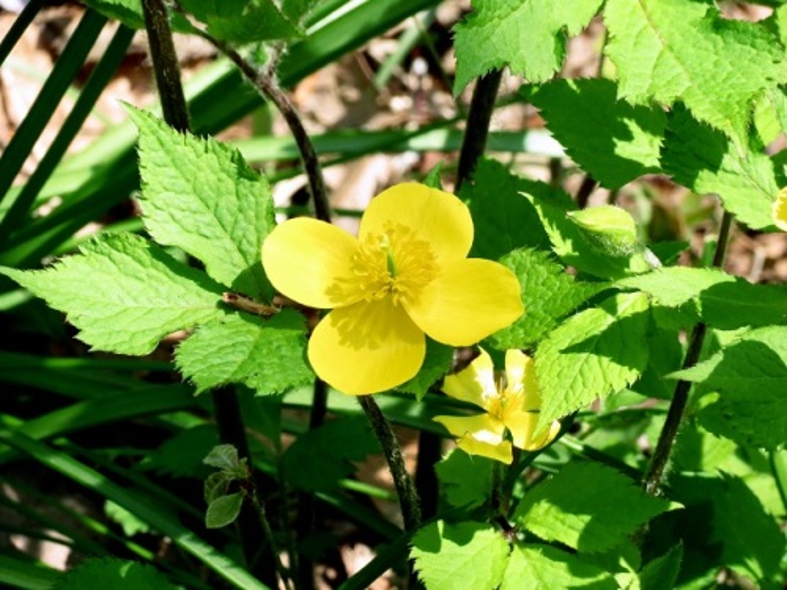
> how far is it the small green leaflet at (205, 203) to the flower center at (394, 265)
Tell me briefly.
I get 1.4 inches.
> the depth at the small green leaflet at (205, 203)? Tell me briefly.
That's 10.3 inches.
> What is the distance between the spot at (756, 405) and the yellow petal at (367, 348), measured point to point? Tell me briefly.
My estimate is 2.6 inches.
> the depth at the flower center at (394, 265)? Tell me briefly.
About 10.1 inches from the camera.
